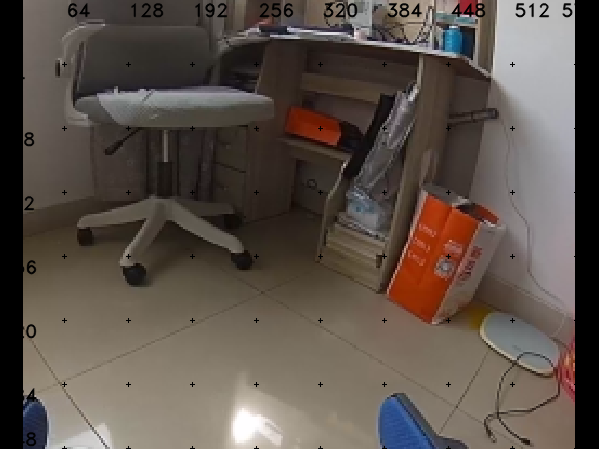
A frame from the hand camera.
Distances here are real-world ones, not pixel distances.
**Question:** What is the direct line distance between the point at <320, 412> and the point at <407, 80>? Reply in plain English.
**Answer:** Best guess: 108.1 cm.

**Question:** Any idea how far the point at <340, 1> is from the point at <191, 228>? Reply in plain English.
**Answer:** Looks like 101.2 cm.

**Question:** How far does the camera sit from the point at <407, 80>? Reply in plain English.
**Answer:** The point at <407, 80> sits about 131.2 cm away.

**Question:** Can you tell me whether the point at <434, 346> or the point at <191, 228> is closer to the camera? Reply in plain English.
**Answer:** The point at <434, 346> is closest.

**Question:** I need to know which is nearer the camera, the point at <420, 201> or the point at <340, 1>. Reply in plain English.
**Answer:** The point at <420, 201> is in front.

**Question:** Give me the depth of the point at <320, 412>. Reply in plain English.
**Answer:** Roughly 72.6 cm from the viewpoint.

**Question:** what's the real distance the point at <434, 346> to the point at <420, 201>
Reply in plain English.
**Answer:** Roughly 38.0 cm.

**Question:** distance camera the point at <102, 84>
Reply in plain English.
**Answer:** 105.6 cm.

